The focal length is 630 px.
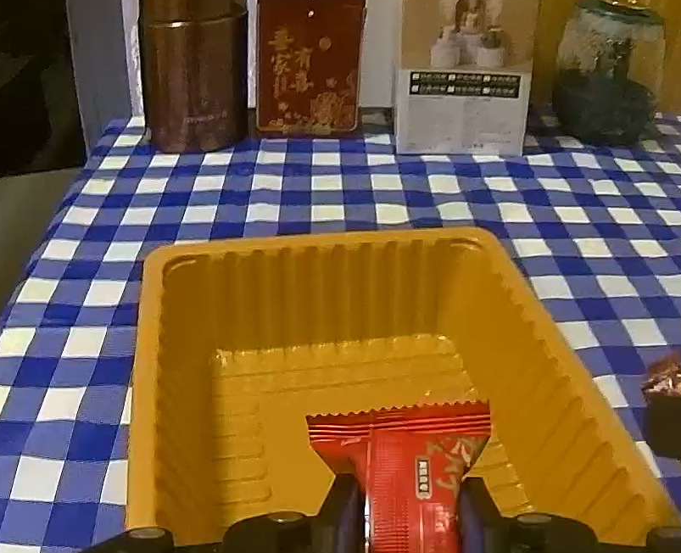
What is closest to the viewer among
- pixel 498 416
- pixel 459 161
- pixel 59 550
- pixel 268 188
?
pixel 59 550

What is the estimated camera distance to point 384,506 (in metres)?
0.137

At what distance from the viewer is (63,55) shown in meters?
0.739

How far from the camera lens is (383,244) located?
1.259 ft

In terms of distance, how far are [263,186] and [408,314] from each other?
9.25 inches

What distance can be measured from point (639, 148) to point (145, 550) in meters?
0.723

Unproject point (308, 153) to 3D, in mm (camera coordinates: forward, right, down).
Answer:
(638, -34, -126)

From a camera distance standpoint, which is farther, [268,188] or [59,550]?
[268,188]

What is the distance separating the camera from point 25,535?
27.2 cm

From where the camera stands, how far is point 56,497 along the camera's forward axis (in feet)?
0.962

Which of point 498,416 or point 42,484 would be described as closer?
point 42,484

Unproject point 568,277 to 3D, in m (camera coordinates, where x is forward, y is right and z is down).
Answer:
(0.462, 0.173, -0.001)

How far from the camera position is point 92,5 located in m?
0.801

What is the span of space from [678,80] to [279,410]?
72.4 cm

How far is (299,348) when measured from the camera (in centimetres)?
39.5

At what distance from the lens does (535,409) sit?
0.310 metres

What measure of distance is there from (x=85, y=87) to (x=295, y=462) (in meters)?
0.685

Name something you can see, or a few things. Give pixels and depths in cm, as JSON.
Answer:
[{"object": "yellow plastic tray", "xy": [159, 341], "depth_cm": 30.0}, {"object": "brown canister", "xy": [191, 53], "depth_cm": 58.6}, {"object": "red snack packet", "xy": [411, 478], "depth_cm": 14.2}]
